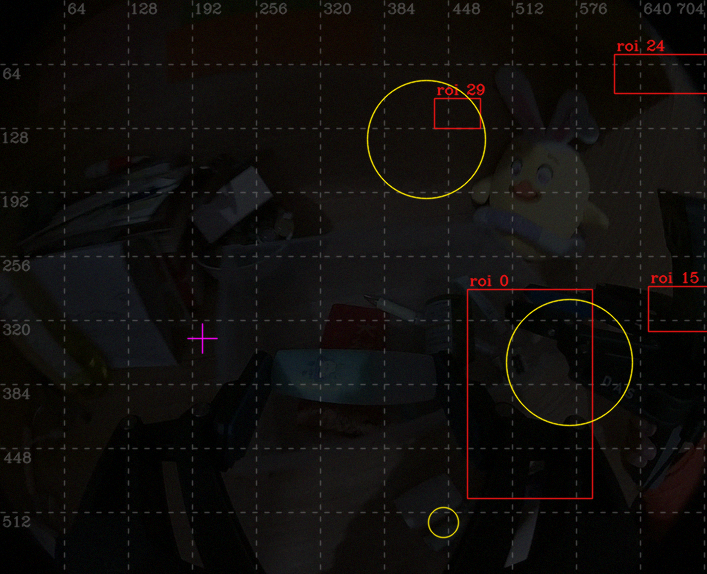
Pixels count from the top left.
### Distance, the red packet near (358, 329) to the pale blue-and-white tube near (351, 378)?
132 mm

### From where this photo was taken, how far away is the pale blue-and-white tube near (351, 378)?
104 mm

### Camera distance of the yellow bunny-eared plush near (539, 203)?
267 mm

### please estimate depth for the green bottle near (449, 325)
193 mm

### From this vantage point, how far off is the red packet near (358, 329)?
236 mm

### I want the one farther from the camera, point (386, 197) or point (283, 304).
Point (386, 197)

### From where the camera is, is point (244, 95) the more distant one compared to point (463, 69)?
No

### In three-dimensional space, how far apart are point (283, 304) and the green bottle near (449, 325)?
154 mm

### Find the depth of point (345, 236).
221 mm

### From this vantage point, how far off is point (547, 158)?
248 mm

